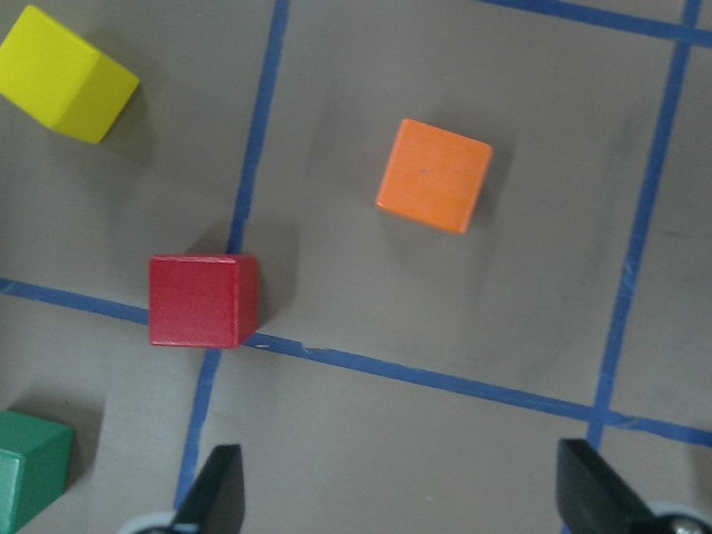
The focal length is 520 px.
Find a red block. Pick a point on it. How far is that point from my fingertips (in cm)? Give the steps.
Where the fingertips would meet: pixel (396, 453), depth ≈ 16.0 cm
Red block: pixel (201, 295), depth ≈ 27.8 cm
Ahead = object depth - fingertip depth = 27.8 - 16.0 = 11.8 cm
Right of the fingertips ≈ -9.6 cm
Down from the fingertips ≈ -4.2 cm
Total distance = √(ahead² + right² + down²) = √(11.8² + (-9.6)² + (-4.2)²) = 15.8 cm
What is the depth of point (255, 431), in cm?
33.2
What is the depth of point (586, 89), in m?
0.314
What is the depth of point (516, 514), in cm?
33.0
